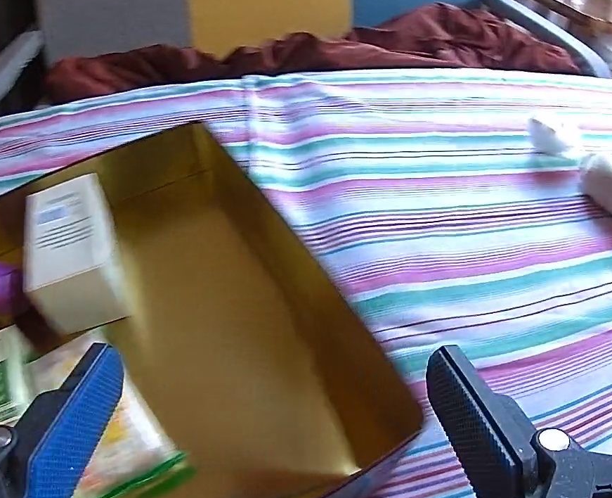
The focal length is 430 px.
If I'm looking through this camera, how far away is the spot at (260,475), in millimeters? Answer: Roughly 198 mm from the viewpoint.
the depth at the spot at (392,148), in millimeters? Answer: 389 mm or so.
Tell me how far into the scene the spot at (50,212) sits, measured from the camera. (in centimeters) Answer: About 25.5 cm from the camera.
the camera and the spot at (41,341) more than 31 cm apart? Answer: no
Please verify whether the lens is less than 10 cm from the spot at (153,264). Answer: no
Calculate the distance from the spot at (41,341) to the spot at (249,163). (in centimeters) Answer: Best guess: 22.4 cm.
